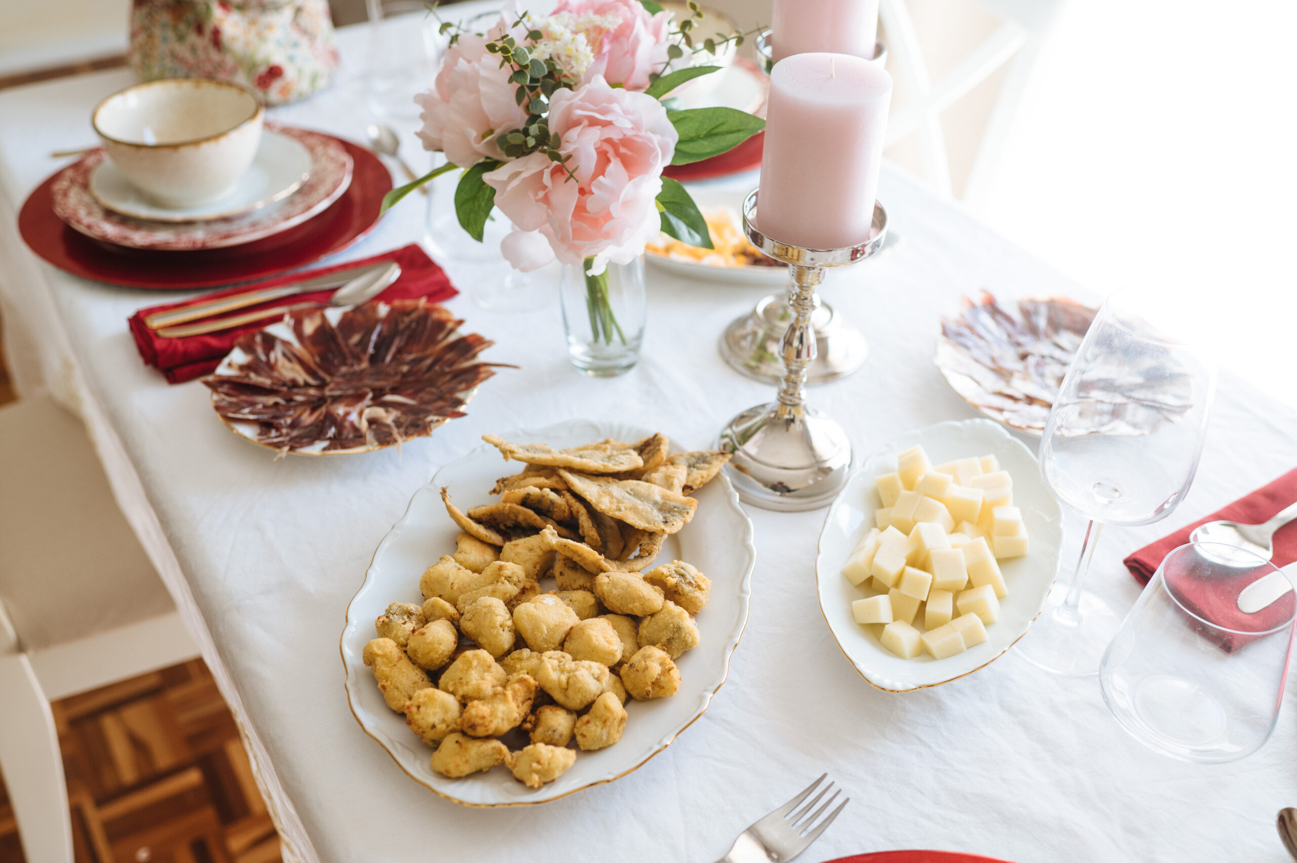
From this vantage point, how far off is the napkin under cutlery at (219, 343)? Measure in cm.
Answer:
98.2
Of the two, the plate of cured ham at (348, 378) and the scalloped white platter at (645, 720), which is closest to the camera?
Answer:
scalloped white platter
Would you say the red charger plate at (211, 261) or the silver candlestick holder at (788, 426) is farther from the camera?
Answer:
red charger plate
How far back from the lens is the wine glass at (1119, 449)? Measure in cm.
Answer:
75.1
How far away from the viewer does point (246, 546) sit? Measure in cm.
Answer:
84.9
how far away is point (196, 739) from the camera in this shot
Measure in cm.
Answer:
145.5
